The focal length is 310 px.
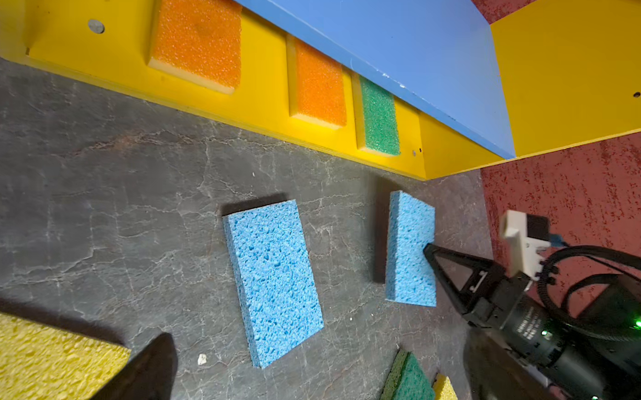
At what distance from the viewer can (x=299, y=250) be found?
0.304 m

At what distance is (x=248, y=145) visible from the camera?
0.297 m

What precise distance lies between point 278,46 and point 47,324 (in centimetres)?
28.8

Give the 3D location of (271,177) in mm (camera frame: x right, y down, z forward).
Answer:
(-49, -22, 310)

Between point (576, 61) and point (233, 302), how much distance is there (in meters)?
0.475

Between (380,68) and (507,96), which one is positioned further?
(507,96)

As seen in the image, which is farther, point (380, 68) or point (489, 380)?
point (380, 68)

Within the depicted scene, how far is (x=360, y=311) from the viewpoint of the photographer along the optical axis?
37.1 centimetres

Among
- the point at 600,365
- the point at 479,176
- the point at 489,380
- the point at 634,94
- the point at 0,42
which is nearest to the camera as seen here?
the point at 489,380

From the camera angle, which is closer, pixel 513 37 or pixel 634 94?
pixel 634 94

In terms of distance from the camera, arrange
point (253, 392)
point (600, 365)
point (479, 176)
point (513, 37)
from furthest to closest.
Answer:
point (479, 176)
point (513, 37)
point (600, 365)
point (253, 392)

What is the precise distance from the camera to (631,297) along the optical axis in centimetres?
28.2

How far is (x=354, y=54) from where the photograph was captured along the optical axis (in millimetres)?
194

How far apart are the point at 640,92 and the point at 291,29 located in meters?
0.404

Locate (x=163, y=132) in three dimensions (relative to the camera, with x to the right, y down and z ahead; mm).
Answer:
(-126, -51, 244)

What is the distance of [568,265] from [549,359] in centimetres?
42.7

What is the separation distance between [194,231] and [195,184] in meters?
0.036

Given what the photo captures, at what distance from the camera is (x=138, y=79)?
225 mm

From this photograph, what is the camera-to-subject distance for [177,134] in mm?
252

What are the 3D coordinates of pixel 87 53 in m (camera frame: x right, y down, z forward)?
(-0.160, -0.094, 0.204)

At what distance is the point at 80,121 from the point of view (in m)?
0.207

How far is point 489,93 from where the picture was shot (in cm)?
38.5

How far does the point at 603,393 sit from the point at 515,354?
71 mm
